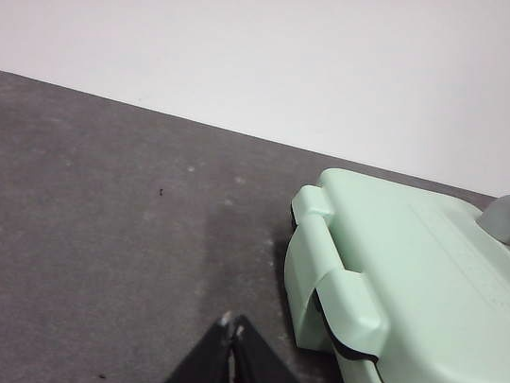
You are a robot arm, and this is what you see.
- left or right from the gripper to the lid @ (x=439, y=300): Right
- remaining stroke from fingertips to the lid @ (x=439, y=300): 4.4 in
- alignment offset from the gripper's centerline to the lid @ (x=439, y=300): Right 4.7 in; down 2.2 in
